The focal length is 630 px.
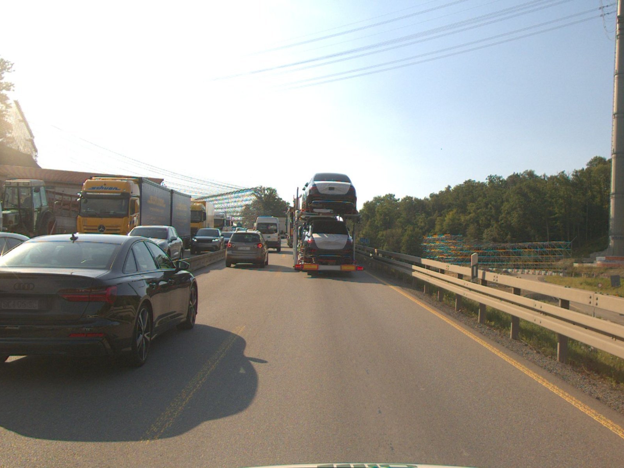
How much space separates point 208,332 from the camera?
9.66 metres

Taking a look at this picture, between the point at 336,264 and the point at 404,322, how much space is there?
525 inches

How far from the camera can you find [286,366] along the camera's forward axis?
735 cm

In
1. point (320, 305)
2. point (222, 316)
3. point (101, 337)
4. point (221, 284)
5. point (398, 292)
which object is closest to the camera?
point (101, 337)

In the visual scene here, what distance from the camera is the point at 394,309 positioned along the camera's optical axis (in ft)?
42.8

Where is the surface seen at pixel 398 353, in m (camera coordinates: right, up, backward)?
(1.13, -1.47, -8.14)

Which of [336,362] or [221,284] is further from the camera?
[221,284]

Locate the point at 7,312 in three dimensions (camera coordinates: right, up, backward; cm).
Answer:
(-264, -65, -555)

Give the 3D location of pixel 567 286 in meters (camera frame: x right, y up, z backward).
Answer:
(3.39, -0.67, -8.27)

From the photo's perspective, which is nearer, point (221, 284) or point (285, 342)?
point (285, 342)

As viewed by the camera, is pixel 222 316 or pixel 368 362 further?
pixel 222 316

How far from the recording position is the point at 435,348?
8494 millimetres

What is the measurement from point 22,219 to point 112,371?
15908 mm

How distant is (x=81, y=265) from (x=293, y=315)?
6.44 m

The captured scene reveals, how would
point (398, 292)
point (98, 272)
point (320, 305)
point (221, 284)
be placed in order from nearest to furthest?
point (98, 272) < point (320, 305) < point (398, 292) < point (221, 284)

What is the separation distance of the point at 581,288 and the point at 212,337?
5.07 meters

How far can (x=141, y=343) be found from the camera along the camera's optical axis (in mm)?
7081

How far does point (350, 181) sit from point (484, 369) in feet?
52.5

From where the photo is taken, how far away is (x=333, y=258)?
24069 mm

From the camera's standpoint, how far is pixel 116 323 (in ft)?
20.1

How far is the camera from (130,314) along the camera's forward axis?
676 cm

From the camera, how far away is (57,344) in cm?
551

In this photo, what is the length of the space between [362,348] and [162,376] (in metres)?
2.88
